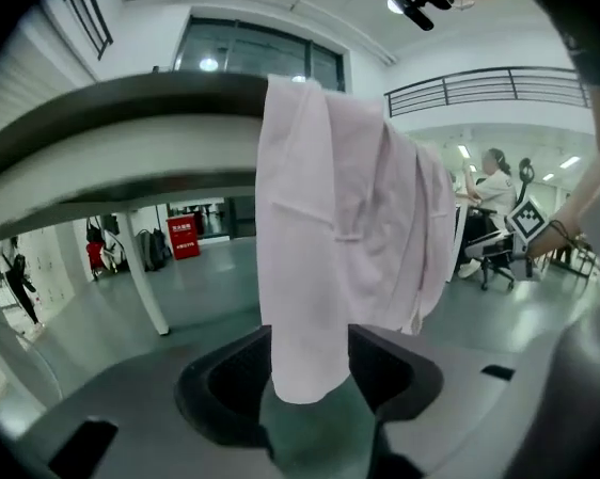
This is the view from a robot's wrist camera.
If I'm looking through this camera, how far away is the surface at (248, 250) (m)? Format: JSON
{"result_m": 2.027}

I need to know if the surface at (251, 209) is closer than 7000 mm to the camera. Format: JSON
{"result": true}

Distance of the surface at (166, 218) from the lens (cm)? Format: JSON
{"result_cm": 203.3}

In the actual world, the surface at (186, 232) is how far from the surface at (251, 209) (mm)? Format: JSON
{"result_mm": 1192}

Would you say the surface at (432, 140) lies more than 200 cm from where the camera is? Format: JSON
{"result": true}

